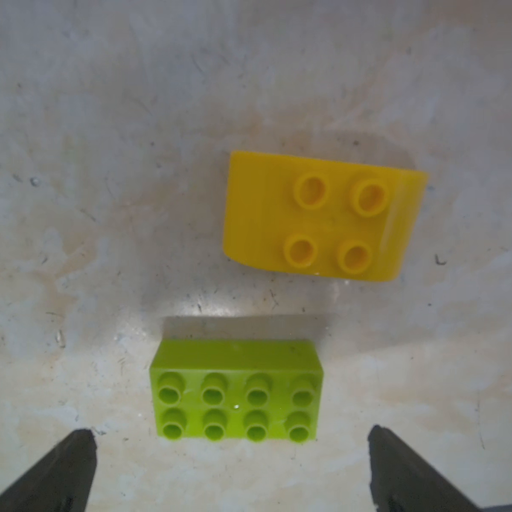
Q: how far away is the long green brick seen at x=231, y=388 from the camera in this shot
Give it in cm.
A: 10.3 centimeters
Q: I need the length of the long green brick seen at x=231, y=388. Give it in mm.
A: 59 millimeters
